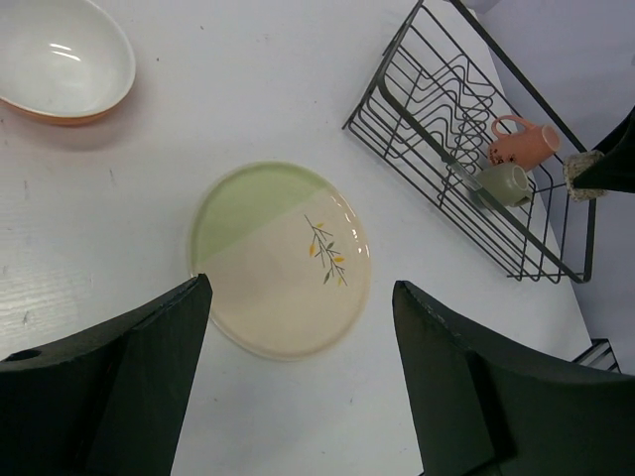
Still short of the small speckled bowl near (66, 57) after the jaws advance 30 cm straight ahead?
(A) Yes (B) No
B
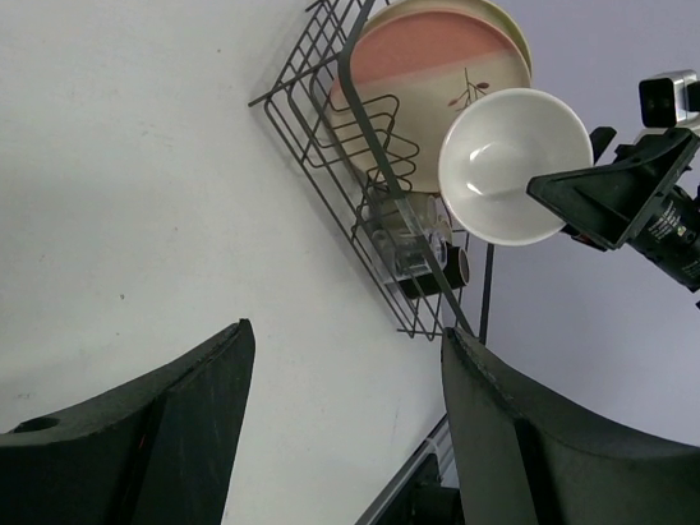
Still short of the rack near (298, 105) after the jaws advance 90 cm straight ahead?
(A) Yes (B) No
B
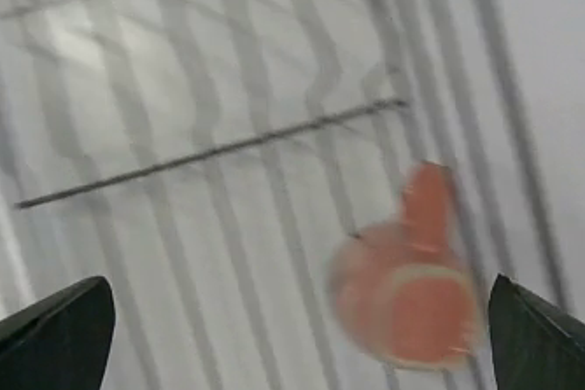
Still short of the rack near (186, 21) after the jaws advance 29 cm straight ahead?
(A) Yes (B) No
B
